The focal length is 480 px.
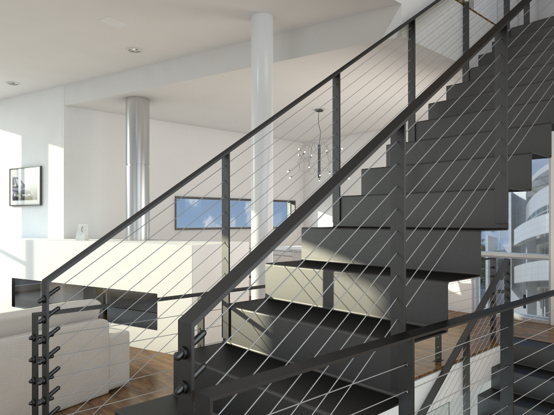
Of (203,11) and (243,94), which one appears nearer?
(203,11)

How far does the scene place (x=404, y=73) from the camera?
3.81 meters

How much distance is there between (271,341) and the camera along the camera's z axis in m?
1.87

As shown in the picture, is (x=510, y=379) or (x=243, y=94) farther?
(x=243, y=94)

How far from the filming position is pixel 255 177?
10.4 ft

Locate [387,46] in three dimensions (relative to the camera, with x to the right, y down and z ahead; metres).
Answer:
(0.74, -1.16, 3.21)

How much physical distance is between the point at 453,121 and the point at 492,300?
1983mm

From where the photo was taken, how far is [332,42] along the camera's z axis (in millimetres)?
3287

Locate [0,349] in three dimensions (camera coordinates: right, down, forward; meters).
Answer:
(-1.33, 0.63, 2.32)

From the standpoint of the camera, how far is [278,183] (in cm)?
687

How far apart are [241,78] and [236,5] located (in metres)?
0.90

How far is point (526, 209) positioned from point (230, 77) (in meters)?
3.30

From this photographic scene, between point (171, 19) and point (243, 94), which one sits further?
point (243, 94)

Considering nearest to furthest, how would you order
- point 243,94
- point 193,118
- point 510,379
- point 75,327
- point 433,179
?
point 510,379, point 433,179, point 75,327, point 243,94, point 193,118

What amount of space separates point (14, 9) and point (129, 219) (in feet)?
7.29

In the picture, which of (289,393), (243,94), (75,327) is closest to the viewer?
(289,393)

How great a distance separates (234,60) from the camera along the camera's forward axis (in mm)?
3732

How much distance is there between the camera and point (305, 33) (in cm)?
340

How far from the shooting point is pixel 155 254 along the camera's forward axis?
12.4 feet

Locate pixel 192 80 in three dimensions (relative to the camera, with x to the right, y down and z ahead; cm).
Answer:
(-70, -116, 399)

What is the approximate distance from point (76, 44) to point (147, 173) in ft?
4.24

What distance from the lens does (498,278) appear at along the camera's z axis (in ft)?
12.8

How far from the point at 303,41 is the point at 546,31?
1862 mm
